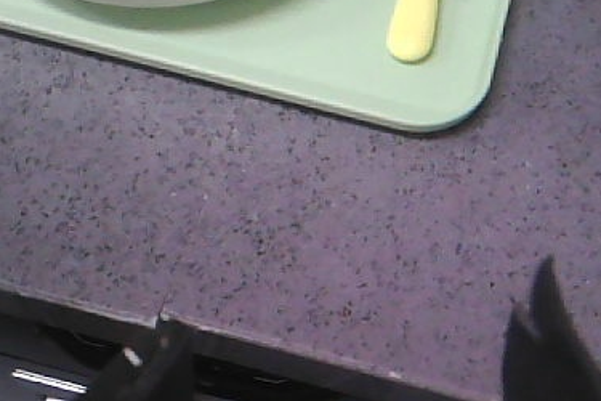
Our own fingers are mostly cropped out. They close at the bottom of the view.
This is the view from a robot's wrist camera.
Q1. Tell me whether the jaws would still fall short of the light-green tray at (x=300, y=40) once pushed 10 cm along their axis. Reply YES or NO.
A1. YES

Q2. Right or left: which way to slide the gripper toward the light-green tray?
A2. left

